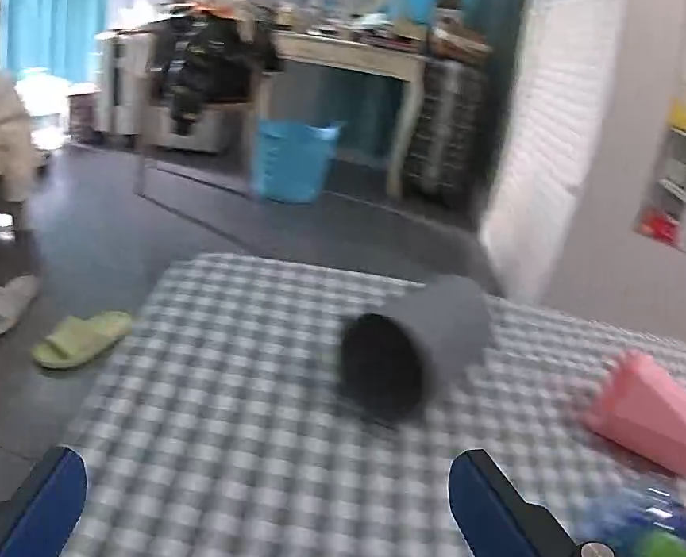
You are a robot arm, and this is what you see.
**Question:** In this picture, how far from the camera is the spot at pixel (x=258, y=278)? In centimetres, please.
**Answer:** 40.6 centimetres, roughly.

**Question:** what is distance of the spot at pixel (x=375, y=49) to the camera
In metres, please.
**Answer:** About 2.075 metres.

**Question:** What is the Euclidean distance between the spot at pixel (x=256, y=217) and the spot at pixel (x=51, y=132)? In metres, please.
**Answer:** Close to 1.463 metres.

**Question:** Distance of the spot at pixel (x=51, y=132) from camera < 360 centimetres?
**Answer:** Yes.

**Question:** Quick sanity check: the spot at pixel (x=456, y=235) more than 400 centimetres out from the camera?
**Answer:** No.

